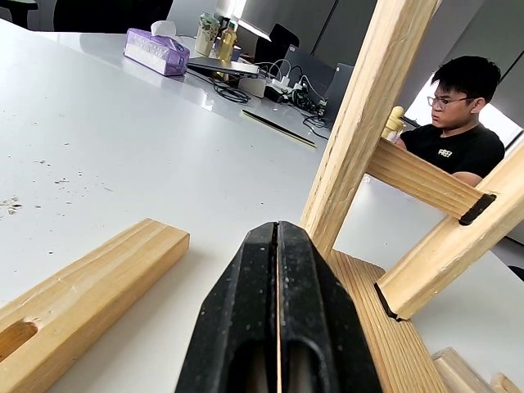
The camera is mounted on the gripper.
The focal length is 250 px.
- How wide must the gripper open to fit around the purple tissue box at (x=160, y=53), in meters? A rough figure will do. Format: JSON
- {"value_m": 0.07}
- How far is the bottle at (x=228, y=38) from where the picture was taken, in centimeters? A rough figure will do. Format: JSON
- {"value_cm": 104}
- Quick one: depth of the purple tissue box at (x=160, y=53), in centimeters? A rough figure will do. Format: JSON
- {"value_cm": 55}
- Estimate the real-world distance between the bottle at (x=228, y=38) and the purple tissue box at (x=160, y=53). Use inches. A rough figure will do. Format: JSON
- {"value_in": 25}
